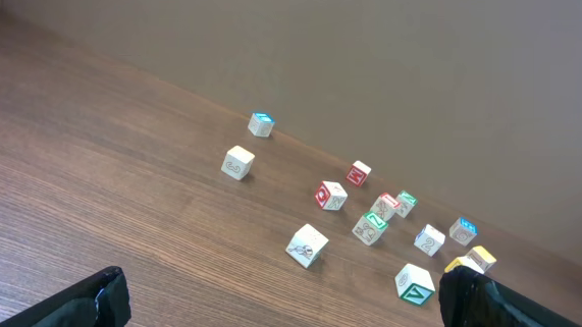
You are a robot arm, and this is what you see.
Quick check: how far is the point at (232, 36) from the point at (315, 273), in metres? They're about 0.411 m apart.
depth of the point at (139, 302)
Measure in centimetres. Looks like 24.6 cm.
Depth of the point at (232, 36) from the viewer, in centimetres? Somewhere near 55.9 cm.
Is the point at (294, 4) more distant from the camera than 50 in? nope
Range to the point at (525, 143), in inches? It's 23.1 in away.
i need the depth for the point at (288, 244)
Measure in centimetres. 35.6 cm or so.
